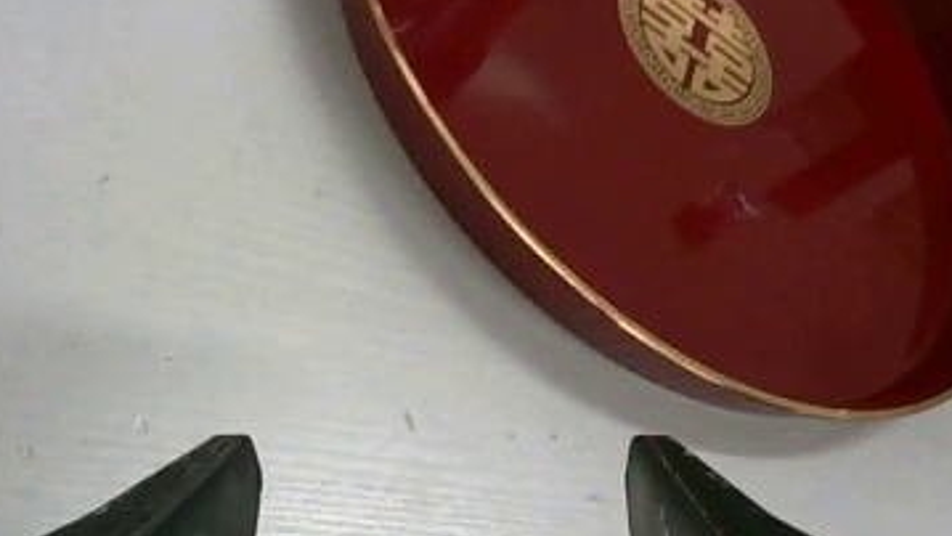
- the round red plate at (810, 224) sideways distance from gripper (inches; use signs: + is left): -4.9
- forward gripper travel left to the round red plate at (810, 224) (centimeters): 18.4
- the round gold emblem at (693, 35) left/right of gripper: right
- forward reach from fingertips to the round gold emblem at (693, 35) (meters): 0.242
